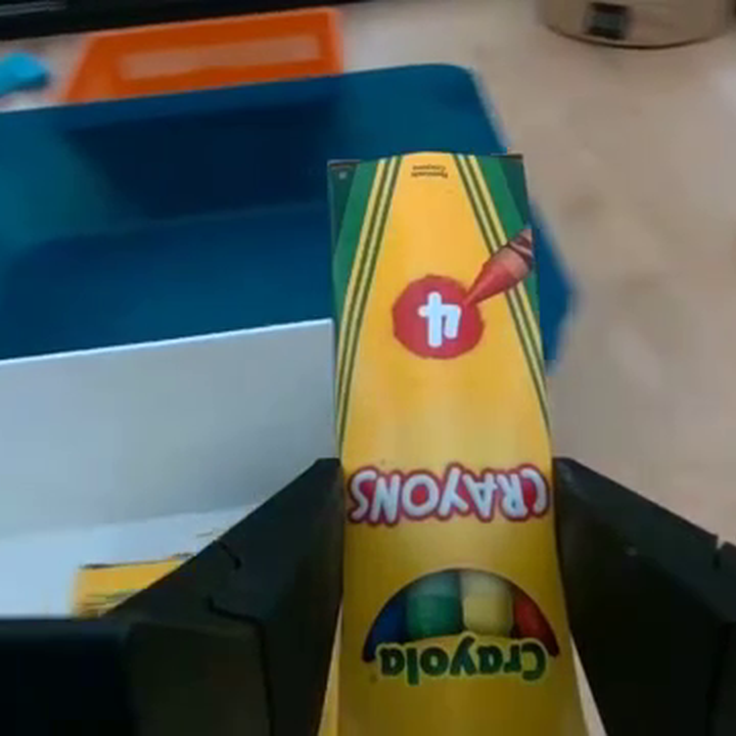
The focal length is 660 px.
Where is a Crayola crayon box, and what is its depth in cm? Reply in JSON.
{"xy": [454, 640], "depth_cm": 8.5}
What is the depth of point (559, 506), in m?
0.096
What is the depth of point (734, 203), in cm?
34.1
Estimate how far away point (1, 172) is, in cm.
31.2
